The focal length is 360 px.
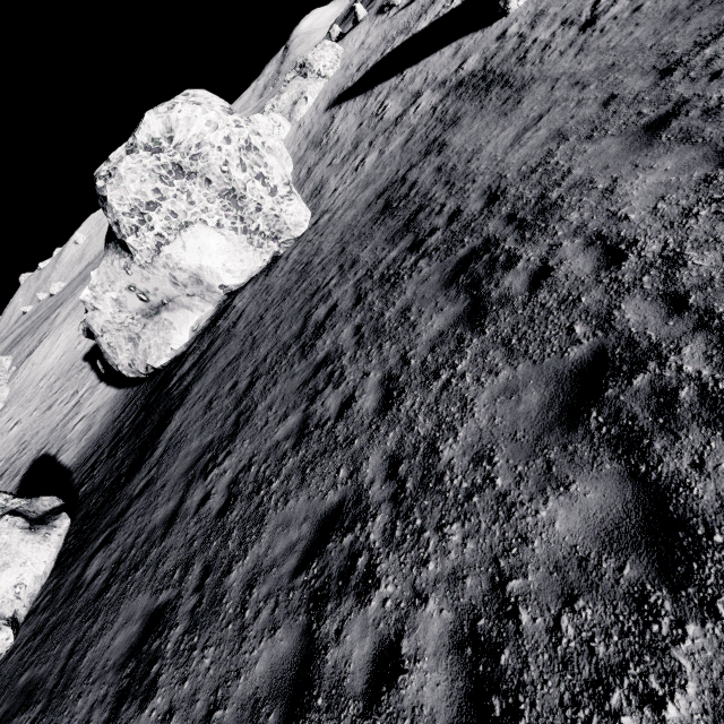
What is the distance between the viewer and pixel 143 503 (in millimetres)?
10219

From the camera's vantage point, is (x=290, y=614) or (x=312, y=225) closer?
(x=290, y=614)

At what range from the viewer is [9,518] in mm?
11734

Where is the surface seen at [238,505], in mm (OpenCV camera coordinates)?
(-2472, 2855, 7223)

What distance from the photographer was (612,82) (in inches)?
347

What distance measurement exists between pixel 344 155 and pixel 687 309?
71.1ft

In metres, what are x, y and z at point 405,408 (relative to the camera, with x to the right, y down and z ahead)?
(0.72, 0.78, 6.00)

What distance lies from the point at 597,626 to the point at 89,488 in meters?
18.3

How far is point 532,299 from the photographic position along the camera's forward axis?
19.1 ft

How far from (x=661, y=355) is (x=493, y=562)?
9.61 ft

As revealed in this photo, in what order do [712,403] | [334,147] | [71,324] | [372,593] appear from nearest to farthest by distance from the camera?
[712,403]
[372,593]
[334,147]
[71,324]

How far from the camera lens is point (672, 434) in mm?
3502

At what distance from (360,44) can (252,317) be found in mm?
33705

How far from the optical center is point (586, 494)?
3615 millimetres

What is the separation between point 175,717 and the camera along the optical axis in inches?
193

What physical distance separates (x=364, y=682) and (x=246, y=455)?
17.6 ft

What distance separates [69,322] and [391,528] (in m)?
54.9

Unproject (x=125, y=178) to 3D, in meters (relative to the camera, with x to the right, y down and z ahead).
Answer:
(-9.16, -7.11, 13.99)

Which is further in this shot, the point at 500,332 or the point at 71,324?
the point at 71,324

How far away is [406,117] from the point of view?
1838cm

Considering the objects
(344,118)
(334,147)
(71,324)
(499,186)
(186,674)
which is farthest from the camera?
(71,324)

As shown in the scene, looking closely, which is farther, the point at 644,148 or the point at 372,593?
the point at 644,148

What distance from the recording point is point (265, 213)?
1611 centimetres
